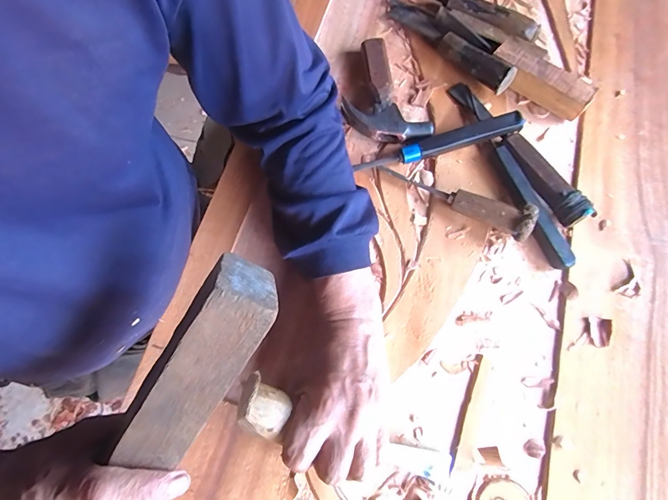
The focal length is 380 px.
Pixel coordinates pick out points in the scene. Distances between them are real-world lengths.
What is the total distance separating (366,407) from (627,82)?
528 millimetres

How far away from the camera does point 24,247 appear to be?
0.23m

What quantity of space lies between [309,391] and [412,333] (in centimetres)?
13.4

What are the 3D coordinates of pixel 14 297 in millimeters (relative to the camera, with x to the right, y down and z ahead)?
(-202, 30, 238)

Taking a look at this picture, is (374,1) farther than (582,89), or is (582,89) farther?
(374,1)

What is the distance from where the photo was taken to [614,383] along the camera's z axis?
38.9 cm

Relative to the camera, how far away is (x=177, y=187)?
38.4 cm

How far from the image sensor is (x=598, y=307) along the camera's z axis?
413 millimetres

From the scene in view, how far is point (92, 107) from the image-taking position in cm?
20.5

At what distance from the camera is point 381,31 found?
52.5 centimetres

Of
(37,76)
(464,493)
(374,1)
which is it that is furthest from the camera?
(374,1)

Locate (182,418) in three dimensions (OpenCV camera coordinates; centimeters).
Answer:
(-9.4, 10.4, 23.9)

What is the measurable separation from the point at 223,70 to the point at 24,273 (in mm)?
191

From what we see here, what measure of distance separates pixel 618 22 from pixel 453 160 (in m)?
0.32

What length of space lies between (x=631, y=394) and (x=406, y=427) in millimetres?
226

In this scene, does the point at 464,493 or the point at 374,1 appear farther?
the point at 374,1

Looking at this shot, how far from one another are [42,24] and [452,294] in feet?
1.27

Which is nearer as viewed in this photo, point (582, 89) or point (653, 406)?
point (653, 406)

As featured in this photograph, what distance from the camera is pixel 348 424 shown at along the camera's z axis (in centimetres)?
30.4

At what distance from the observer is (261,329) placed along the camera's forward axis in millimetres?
222

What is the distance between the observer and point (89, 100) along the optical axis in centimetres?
20.2

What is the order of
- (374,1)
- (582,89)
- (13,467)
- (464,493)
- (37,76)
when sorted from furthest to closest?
(374,1) > (582,89) > (464,493) > (13,467) > (37,76)

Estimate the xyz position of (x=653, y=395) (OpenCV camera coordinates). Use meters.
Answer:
(0.315, 0.144, 0.388)
